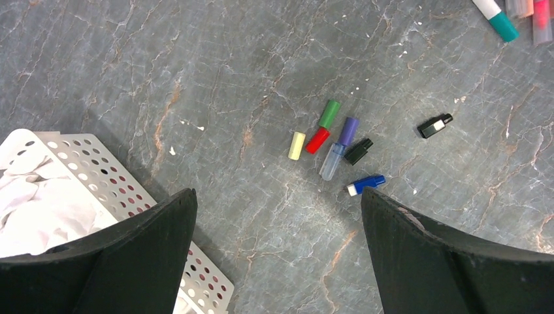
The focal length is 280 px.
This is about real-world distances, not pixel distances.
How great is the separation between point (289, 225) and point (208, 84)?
192mm

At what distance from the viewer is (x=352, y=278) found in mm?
340

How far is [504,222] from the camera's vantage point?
30.9 cm

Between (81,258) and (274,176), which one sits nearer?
(81,258)

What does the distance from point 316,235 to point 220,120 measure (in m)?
0.178

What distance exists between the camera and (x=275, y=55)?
0.313 metres

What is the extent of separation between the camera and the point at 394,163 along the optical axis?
314mm

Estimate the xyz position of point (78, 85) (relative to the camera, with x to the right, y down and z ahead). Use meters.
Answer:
(-0.252, -0.090, 0.347)

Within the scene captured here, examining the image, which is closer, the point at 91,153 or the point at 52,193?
the point at 52,193

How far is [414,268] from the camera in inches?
3.47

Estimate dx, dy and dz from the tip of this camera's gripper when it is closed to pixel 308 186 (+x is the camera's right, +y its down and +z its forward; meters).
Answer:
(0.033, 0.014, 0.181)

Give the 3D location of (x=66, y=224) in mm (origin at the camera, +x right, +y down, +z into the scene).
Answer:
(-210, 65, 273)

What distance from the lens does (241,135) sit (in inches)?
13.04

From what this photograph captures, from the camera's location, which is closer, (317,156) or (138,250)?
(138,250)

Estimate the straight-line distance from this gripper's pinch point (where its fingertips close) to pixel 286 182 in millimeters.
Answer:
184

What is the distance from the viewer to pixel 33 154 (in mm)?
290

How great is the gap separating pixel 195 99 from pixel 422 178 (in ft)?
0.899

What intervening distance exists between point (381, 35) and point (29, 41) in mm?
421

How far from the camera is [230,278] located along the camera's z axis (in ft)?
1.181

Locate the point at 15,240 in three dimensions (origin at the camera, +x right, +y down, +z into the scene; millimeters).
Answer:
(-269, 83, 284)

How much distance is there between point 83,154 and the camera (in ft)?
1.016

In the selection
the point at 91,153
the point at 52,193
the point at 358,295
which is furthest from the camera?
the point at 358,295

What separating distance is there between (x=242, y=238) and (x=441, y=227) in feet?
0.944

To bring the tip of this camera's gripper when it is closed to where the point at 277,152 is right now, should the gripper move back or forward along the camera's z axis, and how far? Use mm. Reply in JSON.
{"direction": "forward", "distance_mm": 180}

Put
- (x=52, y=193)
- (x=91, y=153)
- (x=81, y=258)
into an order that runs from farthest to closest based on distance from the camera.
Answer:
1. (x=91, y=153)
2. (x=52, y=193)
3. (x=81, y=258)

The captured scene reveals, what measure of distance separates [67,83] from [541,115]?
0.541 metres

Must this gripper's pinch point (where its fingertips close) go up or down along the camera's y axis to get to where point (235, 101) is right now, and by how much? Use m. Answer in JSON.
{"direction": "up", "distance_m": 0.083}
